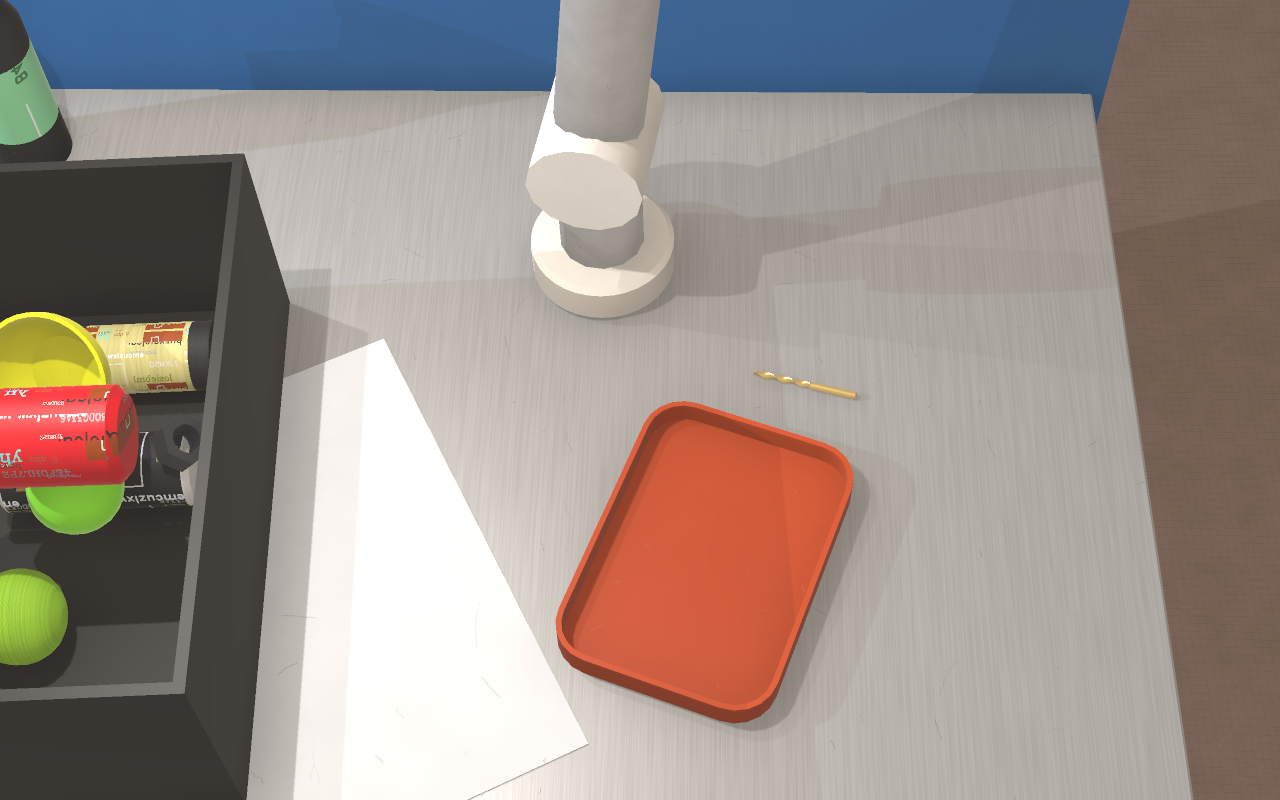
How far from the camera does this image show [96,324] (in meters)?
1.38

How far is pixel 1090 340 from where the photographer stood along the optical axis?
1.35 metres

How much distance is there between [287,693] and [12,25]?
54.7cm

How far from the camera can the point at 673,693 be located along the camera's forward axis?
1187 millimetres

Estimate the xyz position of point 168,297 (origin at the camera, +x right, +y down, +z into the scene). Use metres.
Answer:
(-0.352, -0.077, 1.368)

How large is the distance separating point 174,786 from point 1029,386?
65.5 cm

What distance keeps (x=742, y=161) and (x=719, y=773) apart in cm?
51.6

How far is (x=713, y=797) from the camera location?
3.825 ft

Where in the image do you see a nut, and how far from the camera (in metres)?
[168,446], 1.228 metres

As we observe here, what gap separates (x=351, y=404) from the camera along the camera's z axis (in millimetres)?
1338

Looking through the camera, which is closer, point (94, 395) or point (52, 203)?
point (94, 395)

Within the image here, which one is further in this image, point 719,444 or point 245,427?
point 719,444

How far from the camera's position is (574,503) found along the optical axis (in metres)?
1.29

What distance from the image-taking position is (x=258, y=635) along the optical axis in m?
1.23

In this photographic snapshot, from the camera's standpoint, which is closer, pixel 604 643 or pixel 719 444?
pixel 604 643

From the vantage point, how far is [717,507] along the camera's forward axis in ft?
4.20

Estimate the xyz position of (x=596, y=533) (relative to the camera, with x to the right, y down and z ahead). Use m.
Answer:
(-0.030, 0.091, 1.251)

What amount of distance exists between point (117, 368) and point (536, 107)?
1.335 ft

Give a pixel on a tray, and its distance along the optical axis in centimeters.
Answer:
(706, 561), 125.6 centimeters
